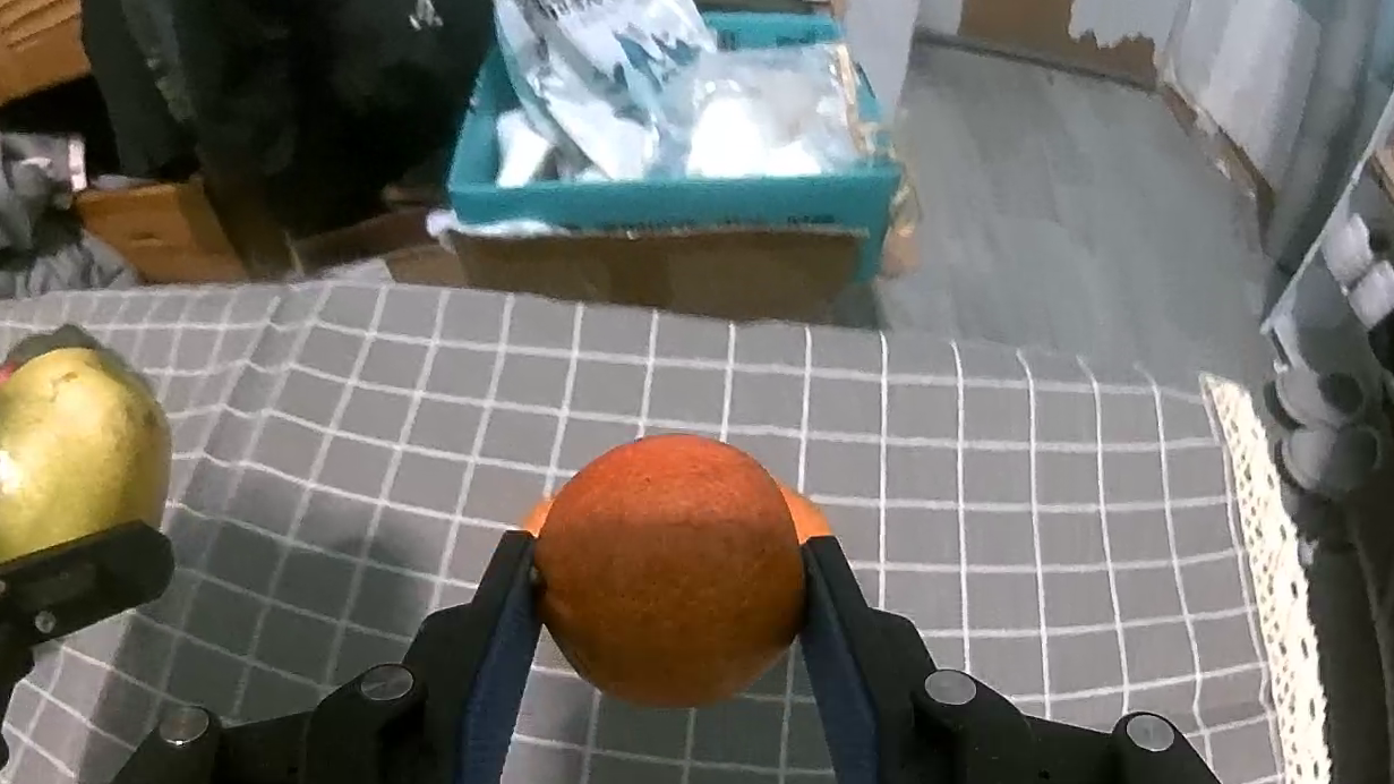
Prompt: Would the orange located at column 669, row 564 go between two walls 0.07 metres apart?
(1) Yes (2) No
Response: (1) Yes

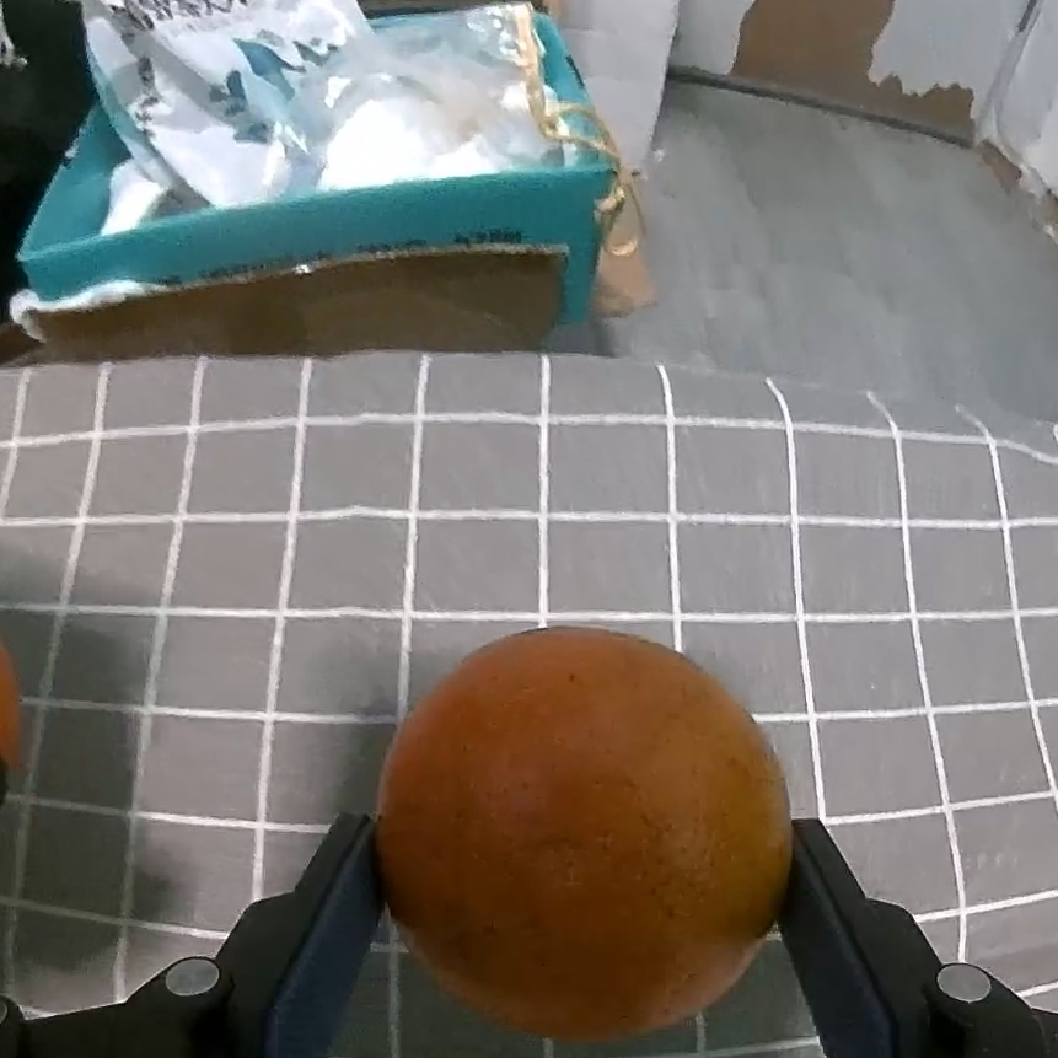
Prompt: Would the large round orange located at column 585, row 831 go between two walls 0.1 metres apart?
(1) Yes (2) No
Response: (1) Yes

